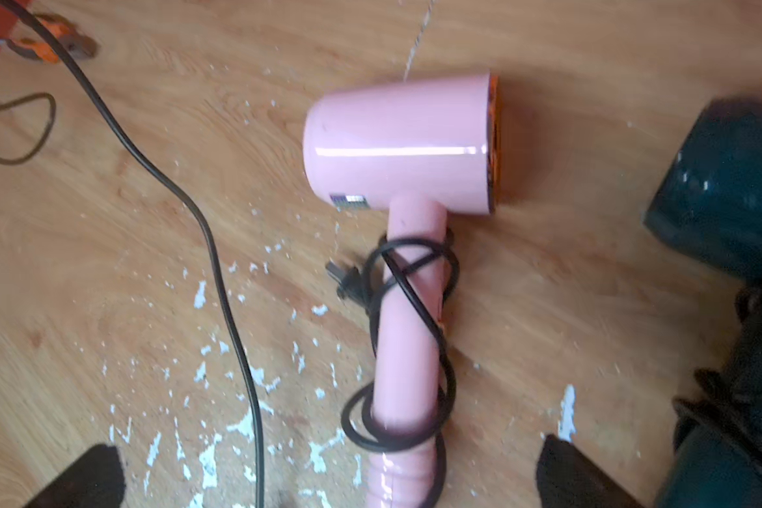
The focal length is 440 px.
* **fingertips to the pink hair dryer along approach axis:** 17.2 cm
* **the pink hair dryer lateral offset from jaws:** 3.5 cm right
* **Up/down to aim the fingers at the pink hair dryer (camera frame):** up
